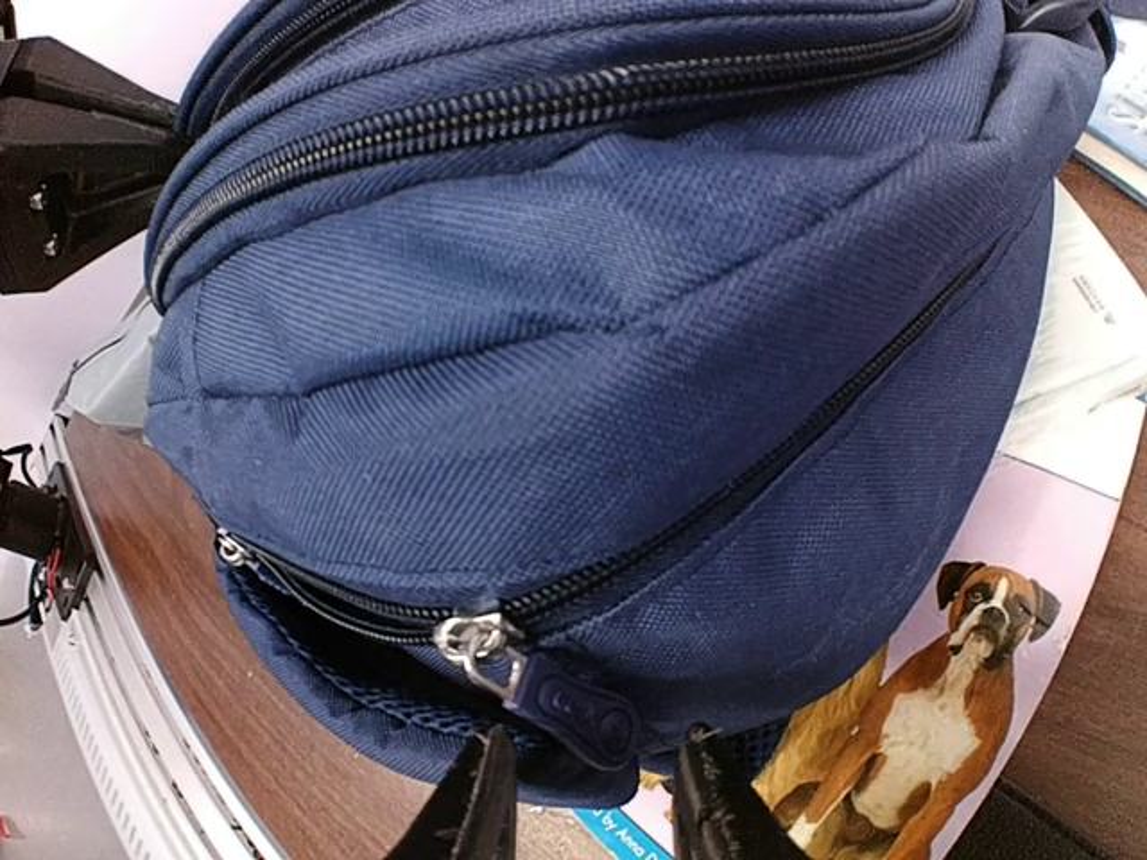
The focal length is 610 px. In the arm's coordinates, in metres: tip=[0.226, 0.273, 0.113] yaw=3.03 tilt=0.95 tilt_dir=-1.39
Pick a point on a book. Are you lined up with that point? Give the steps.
Book: at (1045, 509)
Going straight down, the gripper lands at: (592, 751)
Error right in the image ≈ 0.111 m
Error up in the image ≈ 0.047 m
Image right, in the arm's axes = (cos(yaw), sin(yaw)) = (cos(3.03), sin(3.03)) = (-0.994, 0.111)
Image up, in the arm's axes = (-sin(yaw), cos(yaw)) = (-0.111, -0.994)
Move = error right * image right + error up * image up = 0.111 * (-0.994, 0.111) + 0.047 * (-0.111, -0.994) = (-0.116, -0.034) m
New position = tip + move = (0.226, 0.273) + (-0.116, -0.034) = (0.110, 0.239) m
Distance to move = sqrt((-0.116)^2 + (-0.034)^2) = 0.121 m
Lined up (within 0.02 m)? 0.121 >= 0.02, so no
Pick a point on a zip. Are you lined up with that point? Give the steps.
Zip: at (638, 90)
Going straight down, the gripper lands at: (592, 751)
Error right in the image ≈ 0.033 m
Error up in the image ≈ 0.072 m
Image right, in the arm's axes = (cos(yaw), sin(yaw)) = (cos(3.03), sin(3.03)) = (-0.994, 0.111)
Image up, in the arm's axes = (-sin(yaw), cos(yaw)) = (-0.111, -0.994)
Move = error right * image right + error up * image up = 0.033 * (-0.994, 0.111) + 0.072 * (-0.111, -0.994) = (-0.041, -0.068) m
New position = tip + move = (0.226, 0.273) + (-0.041, -0.068) = (0.185, 0.205) m
Distance to move = sqrt((-0.041)^2 + (-0.068)^2) = 0.079 m
Lined up (within 0.02 m)? 0.079 >= 0.02, so no
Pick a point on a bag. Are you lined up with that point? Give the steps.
Bag: at (592, 350)
Going straight down, the gripper lands at: (592, 751)
Error right in the image ≈ 0.021 m
Error up in the image ≈ 0.044 m
Image right, in the arm's axes = (cos(yaw), sin(yaw)) = (cos(3.03), sin(3.03)) = (-0.994, 0.111)
Image up, in the arm's axes = (-sin(yaw), cos(yaw)) = (-0.111, -0.994)
Move = error right * image right + error up * image up = 0.021 * (-0.994, 0.111) + 0.044 * (-0.111, -0.994) = (-0.026, -0.041) m
New position = tip + move = (0.226, 0.273) + (-0.026, -0.041) = (0.200, 0.232) m
Distance to move = sqrt((-0.026)^2 + (-0.041)^2) = 0.049 m
Lined up (within 0.02 m)? 0.049 >= 0.02, so no
